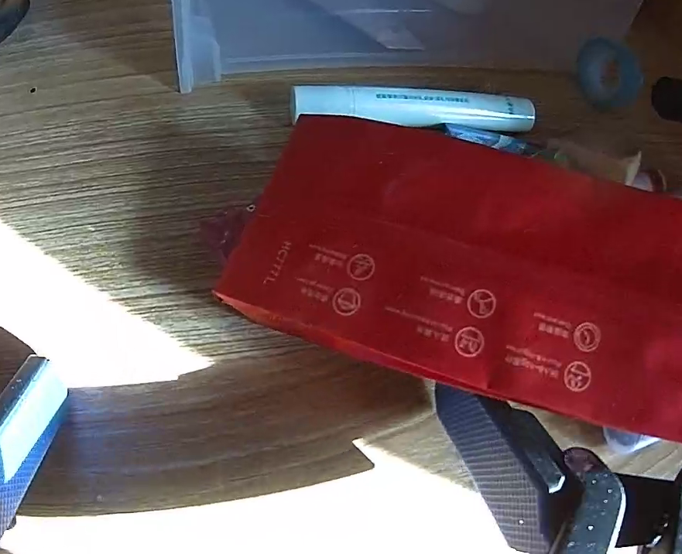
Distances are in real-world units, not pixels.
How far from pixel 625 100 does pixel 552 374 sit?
20.1 cm

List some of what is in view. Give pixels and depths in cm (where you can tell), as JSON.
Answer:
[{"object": "red pouch", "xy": [498, 271], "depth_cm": 9.5}, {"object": "blue tape roll", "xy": [609, 71], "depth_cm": 20.9}, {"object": "clear plastic bin", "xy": [406, 38]}, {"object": "pale green tube", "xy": [415, 107], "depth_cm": 17.5}]

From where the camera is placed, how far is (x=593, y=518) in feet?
0.204

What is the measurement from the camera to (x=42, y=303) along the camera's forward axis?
0.119m

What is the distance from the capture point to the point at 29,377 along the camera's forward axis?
8.9 cm

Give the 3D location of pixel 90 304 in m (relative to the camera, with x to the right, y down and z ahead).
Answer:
(-0.071, 0.009, 0.122)

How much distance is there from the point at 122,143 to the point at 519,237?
138 mm

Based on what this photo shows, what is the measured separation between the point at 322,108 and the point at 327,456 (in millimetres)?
118

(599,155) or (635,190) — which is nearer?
(635,190)

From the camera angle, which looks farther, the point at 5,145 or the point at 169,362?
the point at 5,145

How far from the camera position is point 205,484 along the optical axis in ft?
0.342

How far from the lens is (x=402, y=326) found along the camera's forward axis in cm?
9.5

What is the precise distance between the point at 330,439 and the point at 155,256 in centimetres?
7.4

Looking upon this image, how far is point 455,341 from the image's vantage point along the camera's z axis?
0.092 m

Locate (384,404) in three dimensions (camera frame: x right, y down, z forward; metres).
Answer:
(0.012, 0.034, 0.124)

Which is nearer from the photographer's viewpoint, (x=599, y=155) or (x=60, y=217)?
(x=60, y=217)

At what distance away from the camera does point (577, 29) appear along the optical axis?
0.680 feet

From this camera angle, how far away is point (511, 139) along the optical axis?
183mm
